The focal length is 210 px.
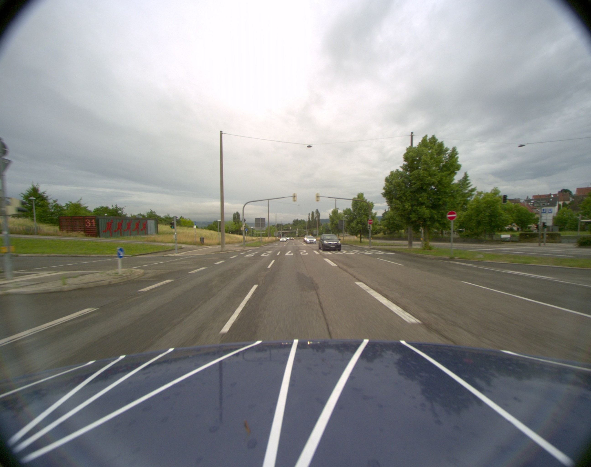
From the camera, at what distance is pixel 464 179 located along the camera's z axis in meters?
16.5

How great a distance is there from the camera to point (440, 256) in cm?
1327

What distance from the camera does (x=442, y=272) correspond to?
8831 millimetres

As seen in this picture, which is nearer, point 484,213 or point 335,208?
point 484,213

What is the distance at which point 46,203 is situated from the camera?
32.2m

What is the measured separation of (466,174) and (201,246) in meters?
28.2

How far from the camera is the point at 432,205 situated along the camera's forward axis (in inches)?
716

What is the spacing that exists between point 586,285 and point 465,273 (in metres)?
2.95

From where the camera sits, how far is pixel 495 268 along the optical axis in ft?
31.6

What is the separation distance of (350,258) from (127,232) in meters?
33.9

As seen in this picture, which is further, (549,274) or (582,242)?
(582,242)

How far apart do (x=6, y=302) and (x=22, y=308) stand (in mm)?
1049

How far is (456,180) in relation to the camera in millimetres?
15381

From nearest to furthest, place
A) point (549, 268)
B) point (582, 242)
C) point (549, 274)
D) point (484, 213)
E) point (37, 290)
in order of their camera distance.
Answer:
point (37, 290) < point (549, 274) < point (549, 268) < point (582, 242) < point (484, 213)

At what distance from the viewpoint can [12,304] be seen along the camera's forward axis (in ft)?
17.4

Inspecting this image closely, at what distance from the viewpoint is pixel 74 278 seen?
827 centimetres

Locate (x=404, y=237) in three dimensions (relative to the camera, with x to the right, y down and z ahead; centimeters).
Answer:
(2996, 55, 5762)

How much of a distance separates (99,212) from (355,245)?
97.9m

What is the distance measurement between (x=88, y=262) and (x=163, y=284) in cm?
912

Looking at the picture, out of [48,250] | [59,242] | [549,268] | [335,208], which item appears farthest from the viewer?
[335,208]

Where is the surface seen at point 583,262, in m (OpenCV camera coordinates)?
(15.11, 1.40, 10.95)

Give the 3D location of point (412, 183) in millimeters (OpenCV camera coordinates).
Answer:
(9384, -4250, 16777)
